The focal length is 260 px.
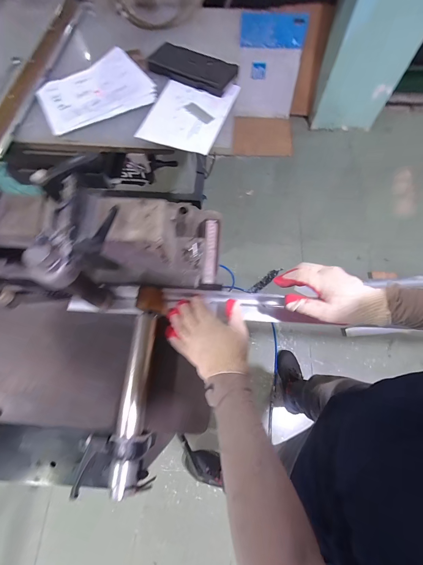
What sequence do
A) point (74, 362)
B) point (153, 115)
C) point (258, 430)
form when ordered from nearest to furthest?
point (258, 430) → point (74, 362) → point (153, 115)

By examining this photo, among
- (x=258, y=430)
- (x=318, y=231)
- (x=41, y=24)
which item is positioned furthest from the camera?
(x=318, y=231)

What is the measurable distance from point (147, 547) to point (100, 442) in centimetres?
115.3

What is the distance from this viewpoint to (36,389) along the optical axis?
1.563ft

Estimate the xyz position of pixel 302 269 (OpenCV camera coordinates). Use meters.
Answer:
(0.150, -0.022, 0.431)

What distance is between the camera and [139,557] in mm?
1134

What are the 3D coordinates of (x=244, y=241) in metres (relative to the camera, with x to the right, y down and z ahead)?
(0.213, -0.265, 1.686)

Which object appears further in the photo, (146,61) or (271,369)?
(271,369)

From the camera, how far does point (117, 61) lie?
0.813 m

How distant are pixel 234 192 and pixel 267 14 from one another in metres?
1.045

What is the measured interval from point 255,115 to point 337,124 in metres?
0.685

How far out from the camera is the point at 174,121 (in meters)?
0.743

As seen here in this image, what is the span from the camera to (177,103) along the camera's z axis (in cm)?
76.6

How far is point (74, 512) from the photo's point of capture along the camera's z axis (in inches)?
45.76

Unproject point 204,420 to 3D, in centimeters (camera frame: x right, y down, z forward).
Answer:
(-1.2, 24.0, 45.3)

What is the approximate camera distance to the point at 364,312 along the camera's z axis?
1.276 ft

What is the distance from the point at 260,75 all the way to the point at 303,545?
252.2 cm

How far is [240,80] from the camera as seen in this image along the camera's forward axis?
6.660 feet

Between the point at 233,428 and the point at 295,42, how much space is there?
2.351 metres

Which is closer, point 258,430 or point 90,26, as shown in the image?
point 258,430

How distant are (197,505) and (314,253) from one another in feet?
4.950

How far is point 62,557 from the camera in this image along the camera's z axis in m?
1.127

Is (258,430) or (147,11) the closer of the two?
(258,430)
